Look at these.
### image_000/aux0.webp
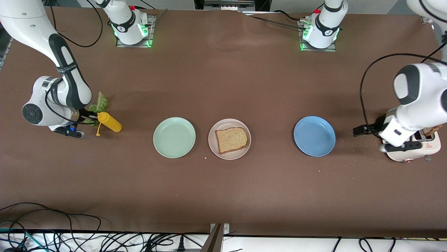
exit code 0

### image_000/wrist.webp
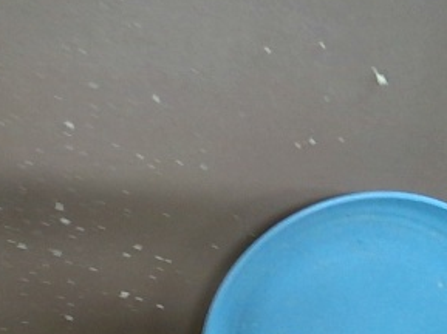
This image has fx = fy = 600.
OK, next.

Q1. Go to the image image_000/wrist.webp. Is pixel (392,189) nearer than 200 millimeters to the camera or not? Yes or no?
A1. No

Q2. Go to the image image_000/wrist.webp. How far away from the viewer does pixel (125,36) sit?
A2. 338 millimeters

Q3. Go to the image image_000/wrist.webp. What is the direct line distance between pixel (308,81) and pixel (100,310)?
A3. 181 millimeters

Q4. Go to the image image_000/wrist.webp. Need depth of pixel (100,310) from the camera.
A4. 351 millimeters

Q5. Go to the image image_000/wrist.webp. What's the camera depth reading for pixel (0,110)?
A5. 333 millimeters

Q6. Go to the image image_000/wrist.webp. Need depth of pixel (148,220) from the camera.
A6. 349 millimeters

